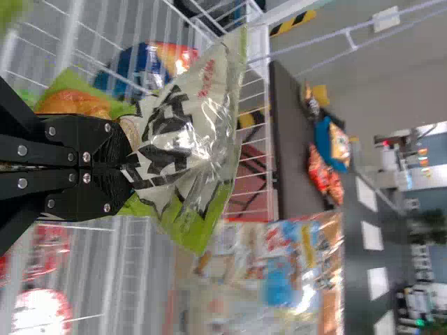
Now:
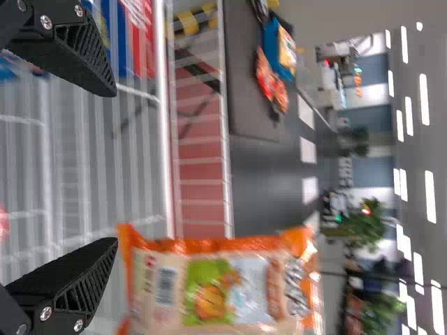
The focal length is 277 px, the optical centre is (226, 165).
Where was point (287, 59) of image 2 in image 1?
[340, 154]
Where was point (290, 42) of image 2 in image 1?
[342, 137]
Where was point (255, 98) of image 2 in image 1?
[309, 192]
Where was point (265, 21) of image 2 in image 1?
[316, 120]
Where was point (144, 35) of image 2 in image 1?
hidden
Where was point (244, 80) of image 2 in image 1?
[296, 177]
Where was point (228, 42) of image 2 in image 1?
[281, 143]
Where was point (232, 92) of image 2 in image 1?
[284, 189]
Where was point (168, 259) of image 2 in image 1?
out of view
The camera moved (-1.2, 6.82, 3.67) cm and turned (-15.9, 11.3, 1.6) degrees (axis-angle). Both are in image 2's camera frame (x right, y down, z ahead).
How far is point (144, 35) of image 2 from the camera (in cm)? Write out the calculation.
Same point in image 1: hidden, so can't triangulate
Estimated depth ~ 38.3 cm
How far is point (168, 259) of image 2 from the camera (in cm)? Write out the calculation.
Same point in image 1: out of view, so can't triangulate
Estimated depth ~ 27.5 cm
